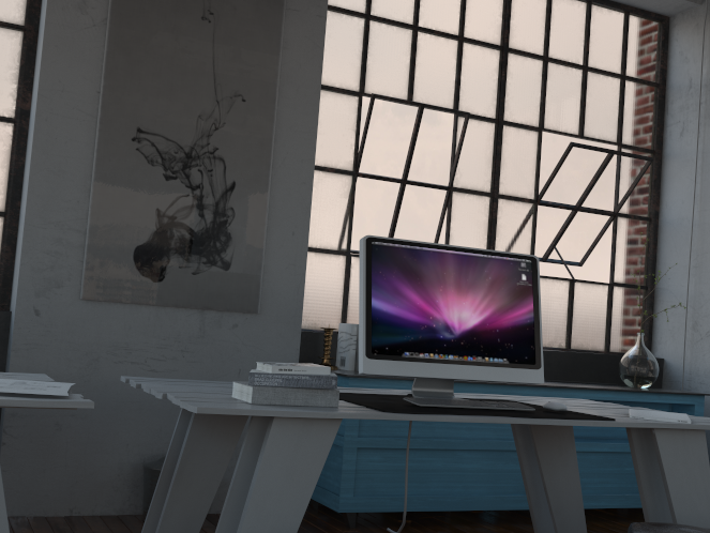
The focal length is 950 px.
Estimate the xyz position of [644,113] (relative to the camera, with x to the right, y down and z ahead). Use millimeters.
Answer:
(1902, -1004, 6175)

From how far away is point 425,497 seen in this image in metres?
4.59

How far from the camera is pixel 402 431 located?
456 cm

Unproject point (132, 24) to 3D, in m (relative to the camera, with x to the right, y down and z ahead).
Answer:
(-1.04, -1.14, 4.50)

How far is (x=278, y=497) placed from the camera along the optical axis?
264 centimetres

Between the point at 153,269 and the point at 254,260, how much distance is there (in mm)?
495

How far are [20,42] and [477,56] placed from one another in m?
2.56

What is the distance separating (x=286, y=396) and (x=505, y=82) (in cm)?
347

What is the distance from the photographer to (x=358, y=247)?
5468 mm

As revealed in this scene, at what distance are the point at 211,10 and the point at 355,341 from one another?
179 centimetres

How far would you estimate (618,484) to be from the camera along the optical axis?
5076 millimetres

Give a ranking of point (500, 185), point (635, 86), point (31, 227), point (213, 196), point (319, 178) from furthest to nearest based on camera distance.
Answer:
point (635, 86) > point (500, 185) > point (319, 178) > point (213, 196) > point (31, 227)

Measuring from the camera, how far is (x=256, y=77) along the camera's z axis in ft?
15.5

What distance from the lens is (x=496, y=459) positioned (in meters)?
4.77

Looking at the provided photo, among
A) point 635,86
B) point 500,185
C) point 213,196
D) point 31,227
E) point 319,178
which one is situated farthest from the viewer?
point 635,86

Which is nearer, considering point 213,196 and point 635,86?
point 213,196

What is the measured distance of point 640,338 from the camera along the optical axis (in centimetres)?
557

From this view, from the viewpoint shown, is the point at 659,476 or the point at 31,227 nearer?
the point at 659,476

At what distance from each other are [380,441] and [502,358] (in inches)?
51.8

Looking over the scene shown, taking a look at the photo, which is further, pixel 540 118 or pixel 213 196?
pixel 540 118

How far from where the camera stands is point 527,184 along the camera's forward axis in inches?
228

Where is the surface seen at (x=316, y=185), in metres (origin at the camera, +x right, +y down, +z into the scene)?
(-0.21, -0.44, 5.21)

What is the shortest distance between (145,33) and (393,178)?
5.27ft
